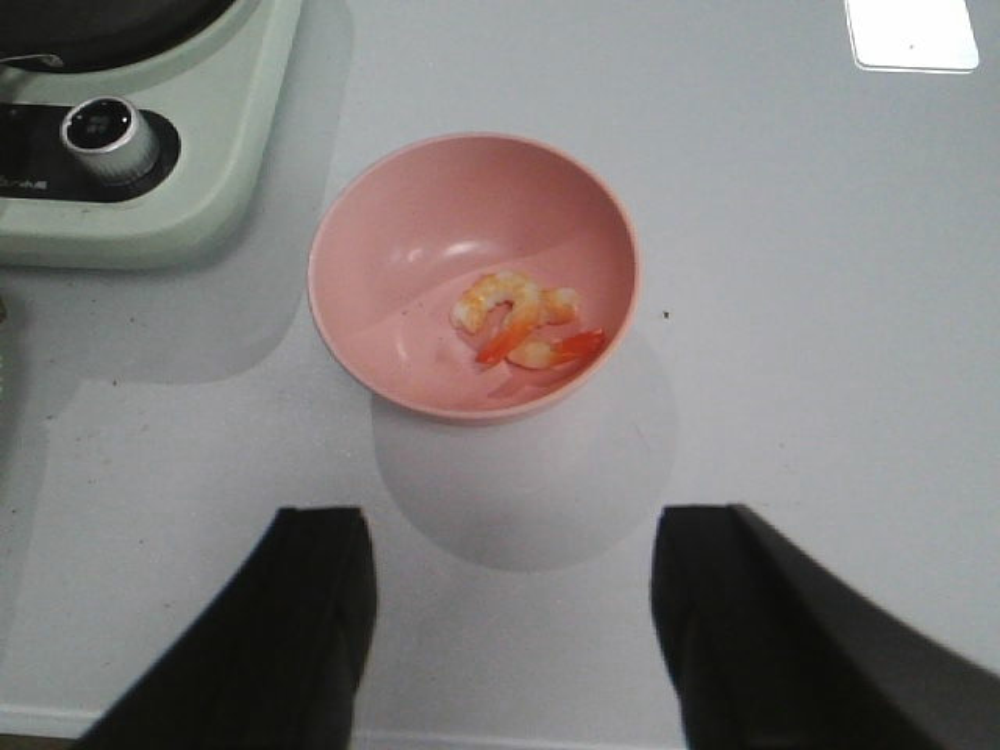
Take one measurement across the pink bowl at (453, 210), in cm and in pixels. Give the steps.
True size ≈ 13.1 cm
Edges: (366, 384), (583, 167)
Size in pixels = sqrt((583 - 366)^2 + (384 - 167)^2) = 307 px
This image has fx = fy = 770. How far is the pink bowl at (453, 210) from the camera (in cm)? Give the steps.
Distance = focal length * true size / size in pixels = 770 * 13.1 / 307 = 32.9 cm
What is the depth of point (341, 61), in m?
0.44
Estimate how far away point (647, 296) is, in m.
0.37
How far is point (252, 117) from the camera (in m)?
0.35
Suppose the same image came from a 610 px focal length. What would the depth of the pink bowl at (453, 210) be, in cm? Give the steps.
Distance = focal length * true size / size in pixels = 610 * 13.1 / 307 = 26.0 cm
